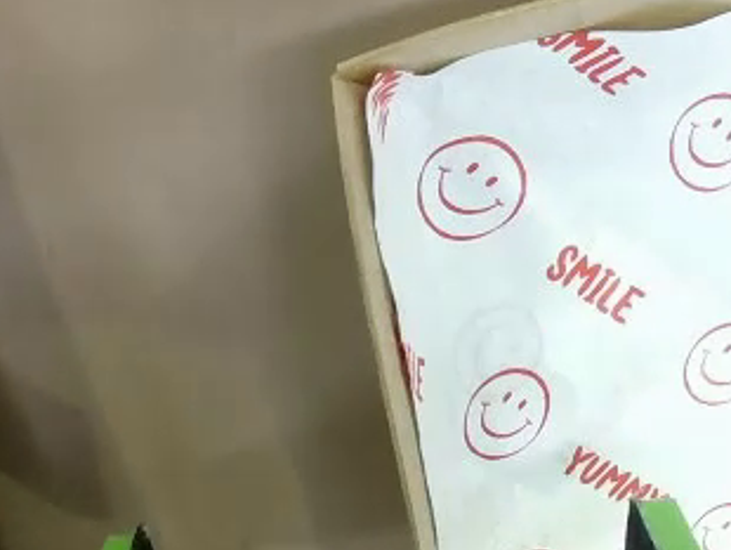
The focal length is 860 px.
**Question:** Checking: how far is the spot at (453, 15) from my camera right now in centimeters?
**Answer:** 13.2 centimetres.

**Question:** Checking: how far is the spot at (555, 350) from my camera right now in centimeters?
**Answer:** 15.2 centimetres.

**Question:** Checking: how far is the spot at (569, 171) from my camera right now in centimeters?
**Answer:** 13.8 centimetres.

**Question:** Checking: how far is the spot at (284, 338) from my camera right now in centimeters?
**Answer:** 14.8 centimetres.

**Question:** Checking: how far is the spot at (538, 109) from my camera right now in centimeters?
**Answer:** 12.9 centimetres.

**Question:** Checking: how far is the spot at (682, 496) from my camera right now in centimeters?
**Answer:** 16.6 centimetres.

